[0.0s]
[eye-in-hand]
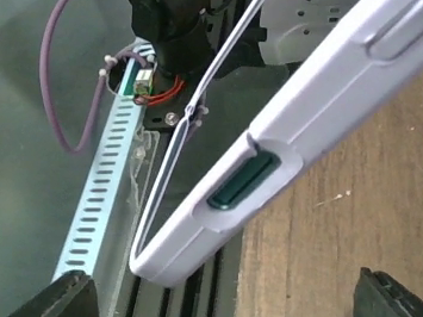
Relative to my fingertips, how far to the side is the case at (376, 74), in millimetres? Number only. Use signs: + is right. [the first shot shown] +19
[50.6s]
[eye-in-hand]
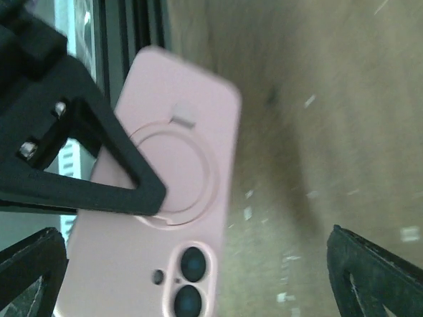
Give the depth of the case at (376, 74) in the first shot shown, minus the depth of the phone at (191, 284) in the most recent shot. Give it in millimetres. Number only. -66
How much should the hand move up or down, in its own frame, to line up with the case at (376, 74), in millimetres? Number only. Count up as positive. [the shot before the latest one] +53
